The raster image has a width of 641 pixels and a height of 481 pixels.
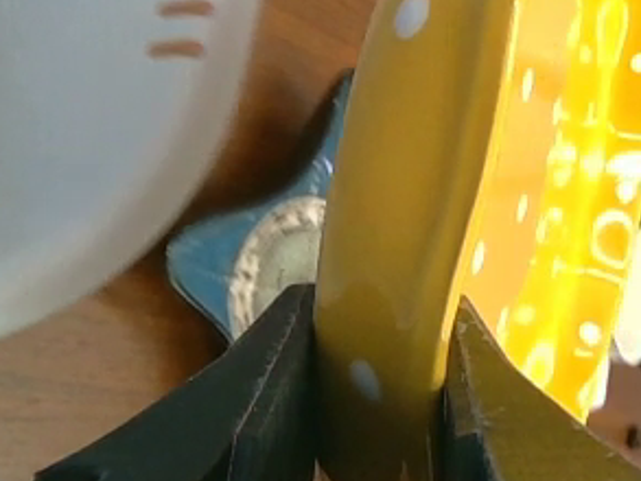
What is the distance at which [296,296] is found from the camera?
13.9 centimetres

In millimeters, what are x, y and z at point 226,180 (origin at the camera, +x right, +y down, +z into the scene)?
(-45, -30, 425)

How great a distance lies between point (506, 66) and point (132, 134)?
0.144 meters

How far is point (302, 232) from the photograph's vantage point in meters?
0.454

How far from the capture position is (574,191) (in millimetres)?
230

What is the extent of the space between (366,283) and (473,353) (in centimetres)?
1.7

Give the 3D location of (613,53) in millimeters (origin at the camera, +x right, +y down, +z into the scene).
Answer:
(82, -52, 228)

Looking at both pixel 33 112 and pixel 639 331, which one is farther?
pixel 639 331

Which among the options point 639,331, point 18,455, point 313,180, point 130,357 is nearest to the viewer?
point 18,455

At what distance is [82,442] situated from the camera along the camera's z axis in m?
0.379

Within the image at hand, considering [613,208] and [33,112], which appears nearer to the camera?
[613,208]

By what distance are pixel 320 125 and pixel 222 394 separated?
1.127 ft

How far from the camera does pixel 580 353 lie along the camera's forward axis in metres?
0.232

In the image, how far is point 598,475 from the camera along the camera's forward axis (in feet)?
0.239

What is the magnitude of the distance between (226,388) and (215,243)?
0.979 feet

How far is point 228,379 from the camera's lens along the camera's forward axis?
103mm

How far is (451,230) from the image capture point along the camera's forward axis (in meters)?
0.104

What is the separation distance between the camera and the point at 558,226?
22.8cm

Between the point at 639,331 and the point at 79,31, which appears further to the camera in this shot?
the point at 639,331

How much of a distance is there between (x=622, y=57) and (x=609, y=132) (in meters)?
0.021

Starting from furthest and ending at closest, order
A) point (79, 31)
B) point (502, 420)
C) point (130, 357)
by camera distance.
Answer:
point (130, 357)
point (79, 31)
point (502, 420)

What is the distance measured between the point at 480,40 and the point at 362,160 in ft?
0.077

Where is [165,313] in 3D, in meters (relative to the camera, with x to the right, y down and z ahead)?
(-0.069, 0.032, 0.405)
